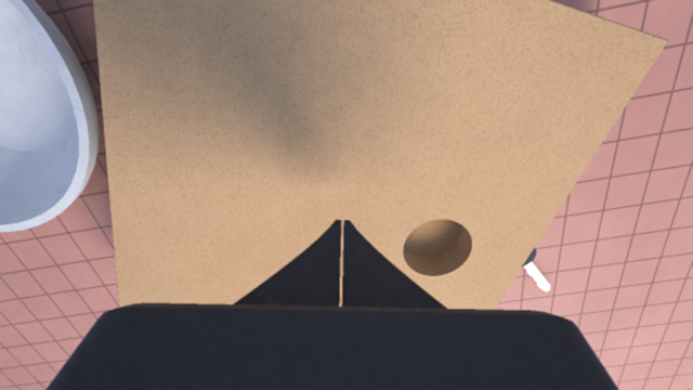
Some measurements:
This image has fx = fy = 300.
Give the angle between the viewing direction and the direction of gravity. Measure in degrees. 25
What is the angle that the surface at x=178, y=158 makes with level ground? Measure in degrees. 0
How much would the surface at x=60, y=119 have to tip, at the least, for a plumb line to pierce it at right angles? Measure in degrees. 0
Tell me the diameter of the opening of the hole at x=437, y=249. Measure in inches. 1.4
